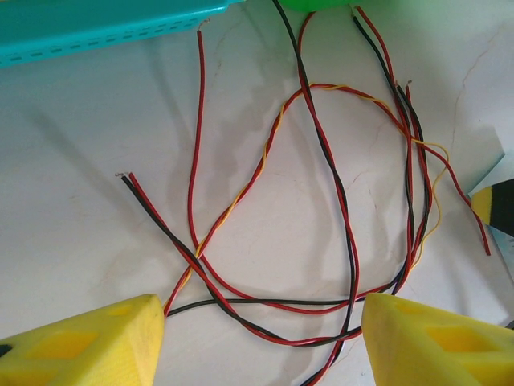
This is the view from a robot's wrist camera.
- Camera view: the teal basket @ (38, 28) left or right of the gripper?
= left
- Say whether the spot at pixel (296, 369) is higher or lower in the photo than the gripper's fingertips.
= lower
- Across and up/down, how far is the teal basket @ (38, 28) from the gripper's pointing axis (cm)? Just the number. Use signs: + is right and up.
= [-8.0, 7.6]
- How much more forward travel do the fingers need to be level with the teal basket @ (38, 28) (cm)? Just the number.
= 5.6
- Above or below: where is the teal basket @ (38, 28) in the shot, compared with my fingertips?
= above
